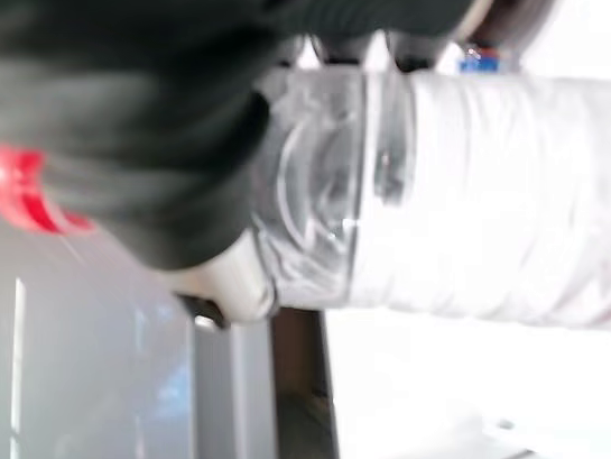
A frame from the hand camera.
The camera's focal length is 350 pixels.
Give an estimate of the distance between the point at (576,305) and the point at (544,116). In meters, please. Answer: 0.052 m
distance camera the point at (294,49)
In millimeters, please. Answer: 103 mm
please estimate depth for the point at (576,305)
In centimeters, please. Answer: 10.1 cm
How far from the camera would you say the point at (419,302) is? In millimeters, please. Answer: 106 mm
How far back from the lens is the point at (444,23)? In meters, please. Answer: 0.082 m
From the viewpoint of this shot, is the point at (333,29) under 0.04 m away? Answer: no
